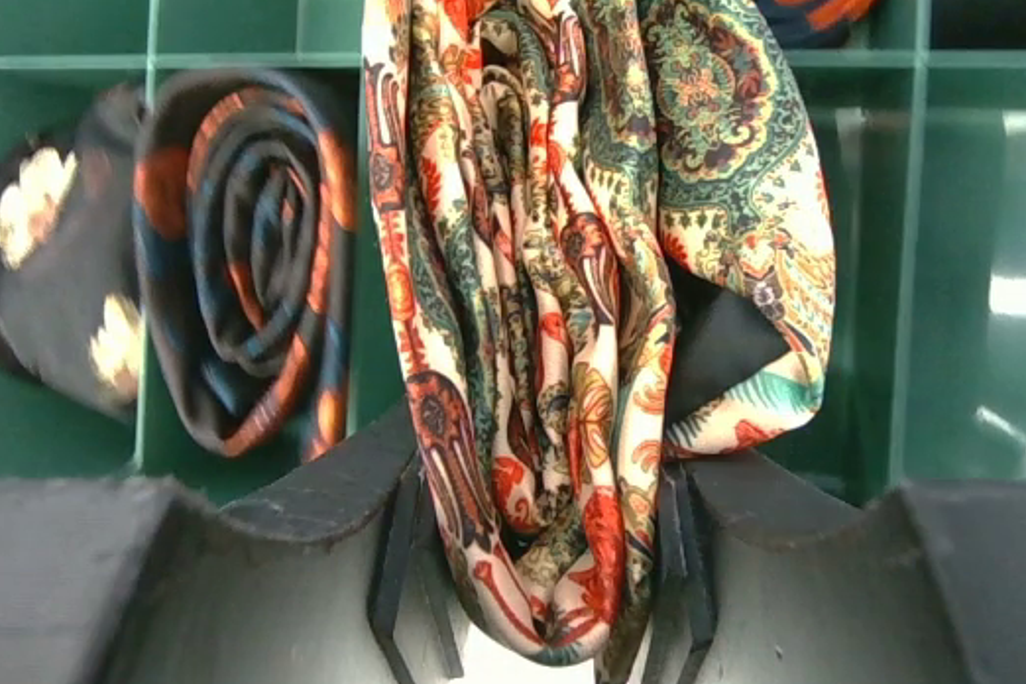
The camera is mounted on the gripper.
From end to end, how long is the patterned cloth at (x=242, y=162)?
It measures roughly 0.09m.
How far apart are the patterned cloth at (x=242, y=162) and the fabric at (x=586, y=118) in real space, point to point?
About 0.13m, straight-line.
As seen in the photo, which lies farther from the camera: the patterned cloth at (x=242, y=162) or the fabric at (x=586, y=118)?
The patterned cloth is further.
